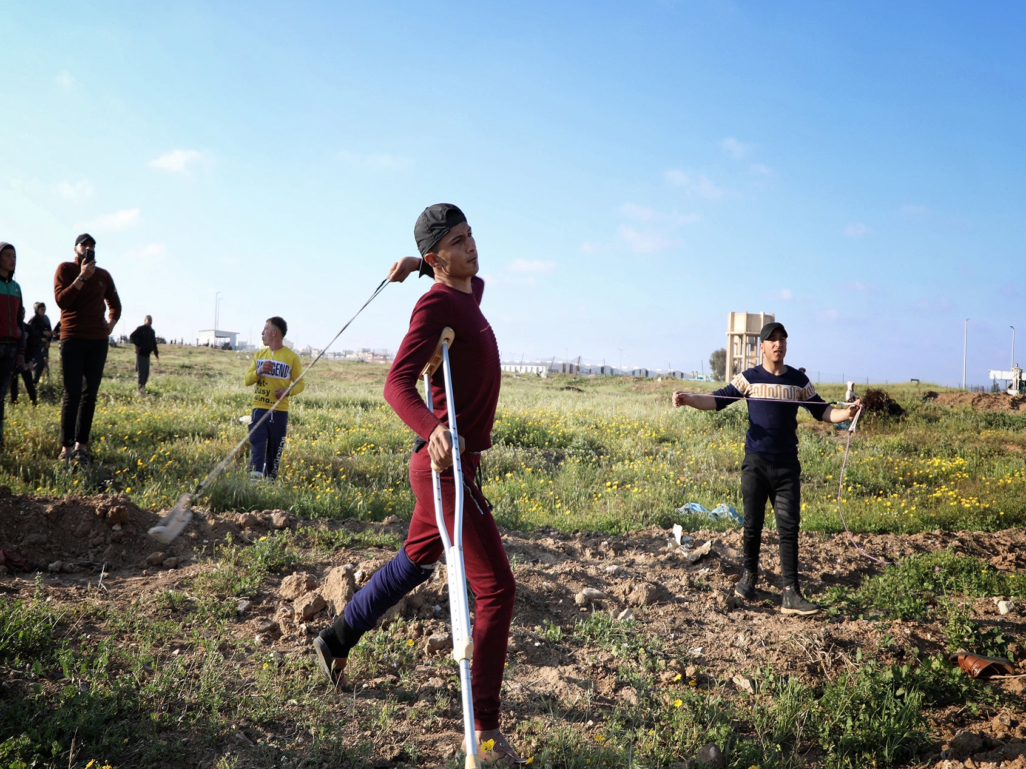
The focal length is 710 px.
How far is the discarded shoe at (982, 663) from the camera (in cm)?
421.1
